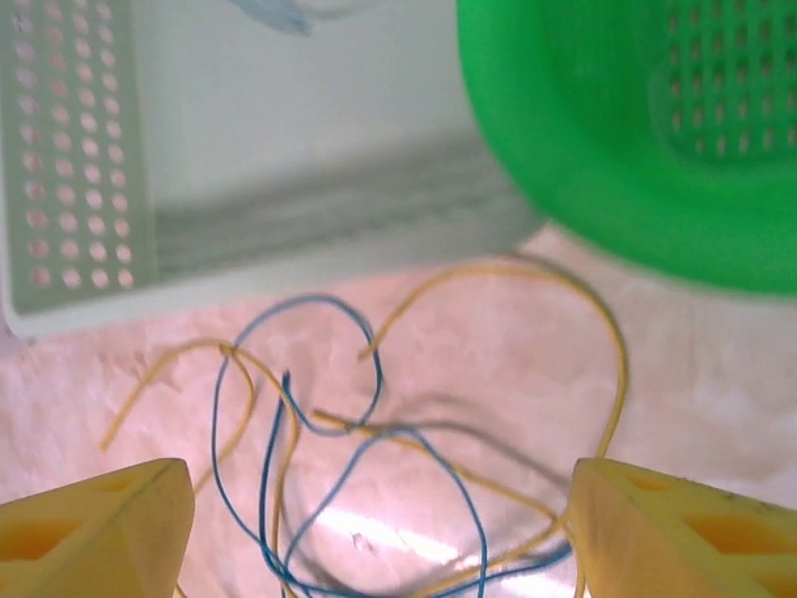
(1) Suppose the image is cut in two down the middle and only the right piece is saved. Is the part of the green basket near (632, 93) in the saved piece?
Solution: yes
(2) If one arm comes in from the left edge of the photo and another from the right, which arm is nearer to the pale mint perforated plastic basket near (196, 156), left or right?
Solution: left
